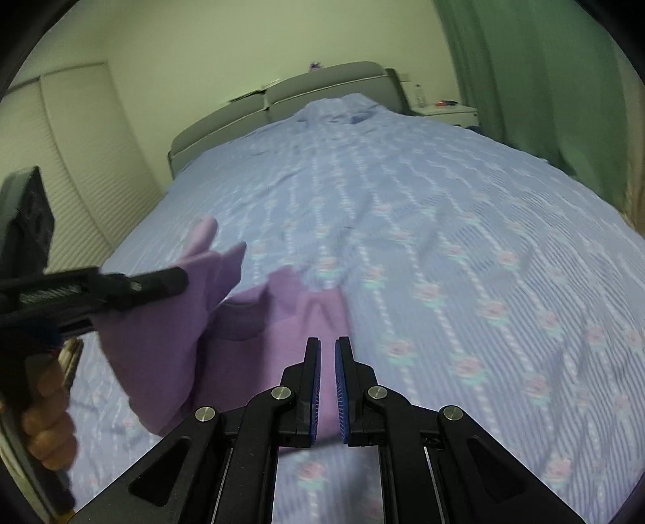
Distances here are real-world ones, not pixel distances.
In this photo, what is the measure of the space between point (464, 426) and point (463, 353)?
14.4 cm

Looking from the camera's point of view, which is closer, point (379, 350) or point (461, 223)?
point (379, 350)

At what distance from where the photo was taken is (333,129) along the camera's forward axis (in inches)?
35.02

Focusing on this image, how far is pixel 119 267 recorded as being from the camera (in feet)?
2.000

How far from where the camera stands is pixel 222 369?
0.196m

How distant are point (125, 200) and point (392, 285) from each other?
89.65 inches

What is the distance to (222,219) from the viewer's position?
0.497m

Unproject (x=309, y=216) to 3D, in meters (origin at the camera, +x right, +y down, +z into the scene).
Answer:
(-0.021, -0.087, 0.388)

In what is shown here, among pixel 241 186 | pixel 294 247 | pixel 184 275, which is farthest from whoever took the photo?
pixel 241 186

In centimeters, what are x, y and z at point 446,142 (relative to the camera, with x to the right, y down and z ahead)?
(30.9, -32.2, 50.1)

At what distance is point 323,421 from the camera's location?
0.148 m

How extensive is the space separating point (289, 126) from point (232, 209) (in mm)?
889

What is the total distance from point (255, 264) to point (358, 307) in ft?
0.566

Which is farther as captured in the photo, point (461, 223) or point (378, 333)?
point (461, 223)

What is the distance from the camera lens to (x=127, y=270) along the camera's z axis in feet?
1.801

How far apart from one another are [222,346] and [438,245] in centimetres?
25.2

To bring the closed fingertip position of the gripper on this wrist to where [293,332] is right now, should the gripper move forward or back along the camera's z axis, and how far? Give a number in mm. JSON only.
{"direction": "forward", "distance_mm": 88}

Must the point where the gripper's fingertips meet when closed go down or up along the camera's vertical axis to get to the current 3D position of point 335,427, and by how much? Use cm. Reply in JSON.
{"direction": "down", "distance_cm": 6.9}

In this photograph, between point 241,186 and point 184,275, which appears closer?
point 184,275

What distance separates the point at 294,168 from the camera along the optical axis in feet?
1.954

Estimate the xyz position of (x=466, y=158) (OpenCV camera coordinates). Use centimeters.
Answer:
(29.3, -23.1, 40.5)

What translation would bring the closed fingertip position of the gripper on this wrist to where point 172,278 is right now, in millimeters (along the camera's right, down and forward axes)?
(-98, -32, 10)

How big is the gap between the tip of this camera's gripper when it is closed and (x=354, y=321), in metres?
0.102

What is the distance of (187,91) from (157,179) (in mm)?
907

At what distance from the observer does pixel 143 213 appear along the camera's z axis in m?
1.776

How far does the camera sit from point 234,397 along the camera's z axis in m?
0.177

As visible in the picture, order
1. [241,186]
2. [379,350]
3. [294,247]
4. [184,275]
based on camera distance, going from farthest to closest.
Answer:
1. [241,186]
2. [294,247]
3. [379,350]
4. [184,275]
